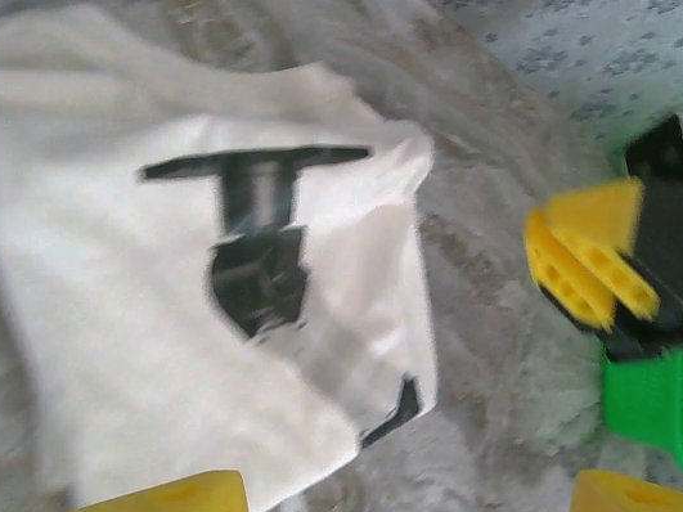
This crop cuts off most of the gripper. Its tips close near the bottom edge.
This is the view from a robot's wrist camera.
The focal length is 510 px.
What distance along the pointing axis separates the jaws from the cloth at (153,393)? Roughly is fine. Write numbers in words.
one hundred twenty millimetres

How far left/right must the TCP travel to sit in line with the cloth at (153,393)? Roughly is fine. Write numbers in words.
one hundred fifteen millimetres left

